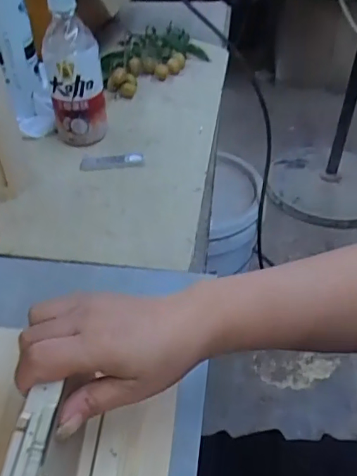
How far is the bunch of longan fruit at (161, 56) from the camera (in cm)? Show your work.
Edges: (104, 87), (195, 44)
True size: about 16.1 cm
Size in the image = sqrt((195 - 104)^2 + (87 - 44)^2) = 101 px
Focal length: about 500 px
Distance from the camera = focal length * true size / size in the image = 500 * 16.1 / 101 = 79.7 cm
